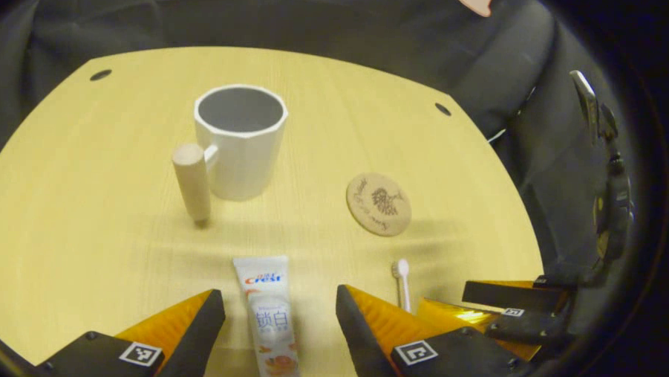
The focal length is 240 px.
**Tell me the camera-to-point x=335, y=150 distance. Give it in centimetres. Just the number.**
37.7

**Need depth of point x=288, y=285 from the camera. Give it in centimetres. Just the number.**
20.5

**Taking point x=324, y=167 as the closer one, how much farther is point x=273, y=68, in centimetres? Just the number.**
16.4

